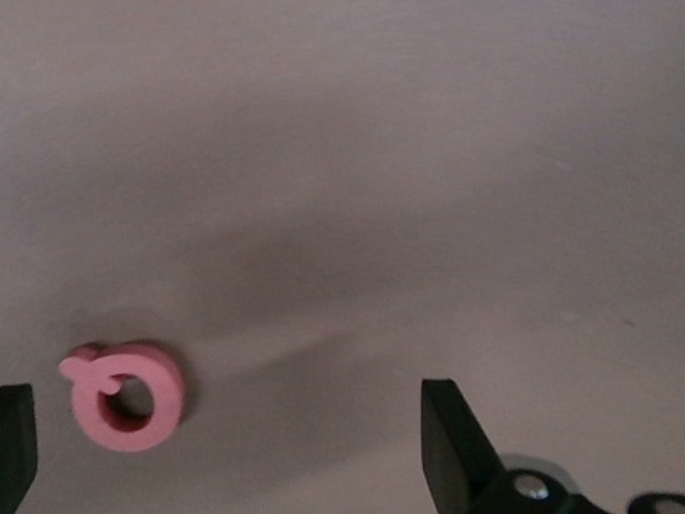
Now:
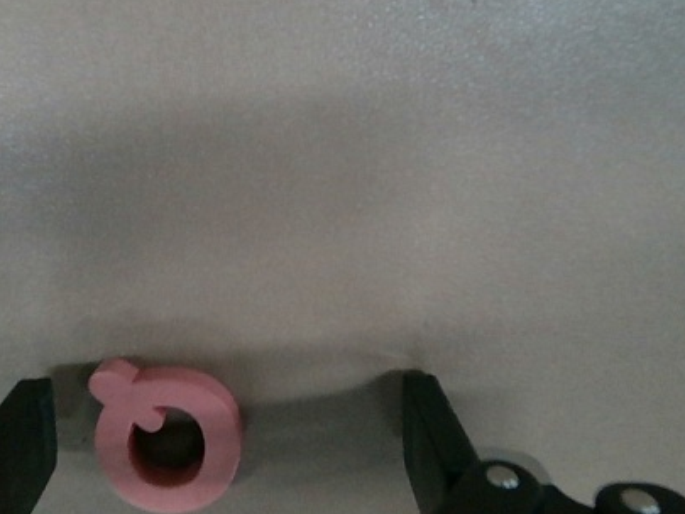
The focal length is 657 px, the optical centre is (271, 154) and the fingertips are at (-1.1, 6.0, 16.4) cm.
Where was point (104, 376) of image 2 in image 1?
[70, 361]
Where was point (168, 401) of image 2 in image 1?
[123, 370]
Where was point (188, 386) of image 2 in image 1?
[139, 358]
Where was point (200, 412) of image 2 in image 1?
[149, 376]
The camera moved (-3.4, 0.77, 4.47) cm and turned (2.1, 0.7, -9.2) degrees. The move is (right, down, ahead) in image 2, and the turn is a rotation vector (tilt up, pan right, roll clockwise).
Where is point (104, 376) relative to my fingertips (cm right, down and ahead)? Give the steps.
Same point in image 1: (70, 361)
Lens distortion: small
Without the rotation = (70, 361) rotated by (-2.1, -0.7, 9.2) degrees = (26, 352)
Parallax in x = 26 − 104 = -78 px
Pixels from centre = 26 − 271 = -245 px
Depth = (focal length × move right − pixels from centre × move ahead) ÷ parallax = (657 × (-3.4) − (-245) × 4.47) ÷ (-78) = (-2233.8 − (-1095.15)) ÷ (-78) = -1138.65 ÷ (-78) = 14.6 cm
Right of the camera = (x − centre x) × depth ÷ focal length = (104 − 271) × 14.6 ÷ 657 = -3.7 cm
Down from the camera = (y − centre y) × depth ÷ focal length = (376 − 154) × 14.6 ÷ 657 = 4.9 cm
Offset = (right, down, depth) − fingertips = (-3.7, 4.9, 14.6) − (-1.1, 6.0, 16.4) = (-2.6, -1.1, -1.8) cm
Is that point where the fingertips would close? maybe
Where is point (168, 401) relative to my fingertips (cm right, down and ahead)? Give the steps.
Same point in image 1: (123, 370)
Lens distortion: small
Without the rotation = (123, 370) rotated by (-2.1, -0.7, 9.2) degrees = (78, 370)
Parallax in x = 78 − 168 = -90 px
Pixels from centre = 78 − 271 = -193 px
Depth = (focal length × move right − pixels from centre × move ahead) ÷ parallax = (657 × (-3.4) − (-193) × 4.47) ÷ (-90) = (-2233.8 − (-862.71)) ÷ (-90) = -1371.09 ÷ (-90) = 15.2 cm
Right of the camera = (x − centre x) × depth ÷ focal length = (168 − 271) × 15.2 ÷ 657 = -2.4 cm
Down from the camera = (y − centre y) × depth ÷ focal length = (401 − 154) × 15.2 ÷ 657 = 5.7 cm
Offset = (right, down, depth) − fingertips = (-2.4, 5.7, 15.2) − (-1.1, 6.0, 16.4) = (-1.3, -0.3, -1.2) cm
Is that point where the fingertips would close? yes
